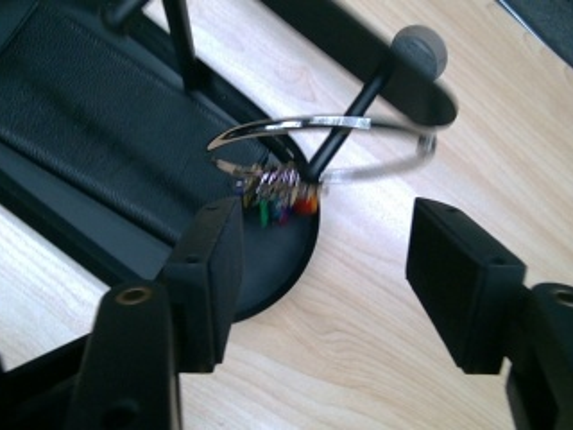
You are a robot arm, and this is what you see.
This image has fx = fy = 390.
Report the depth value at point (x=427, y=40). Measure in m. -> It's about 0.322 m away.
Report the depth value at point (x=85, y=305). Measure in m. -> It's about 0.275 m away.
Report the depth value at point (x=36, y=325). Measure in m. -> It's about 0.270 m away.
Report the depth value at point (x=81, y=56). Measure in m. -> It's about 0.284 m away.
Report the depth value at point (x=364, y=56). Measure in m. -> It's about 0.119 m away.
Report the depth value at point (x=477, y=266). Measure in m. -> It's about 0.073 m away.
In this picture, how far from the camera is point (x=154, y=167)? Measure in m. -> The camera is 0.286 m from point (x=154, y=167).
